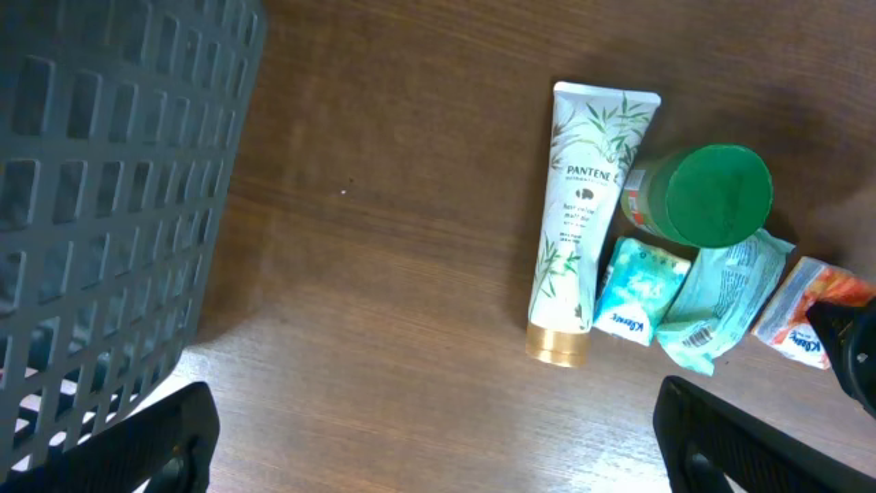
Are the gripper fingertips closer than 10 centimetres to the green-lidded jar? (Y/N)
N.
Are the gripper fingertips closer than 20 centimetres to the pale green pouch located at [734, 274]? (Y/N)
N.
Are the gripper fingertips closer than 61 centimetres to the tube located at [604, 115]? (Y/N)
Y.
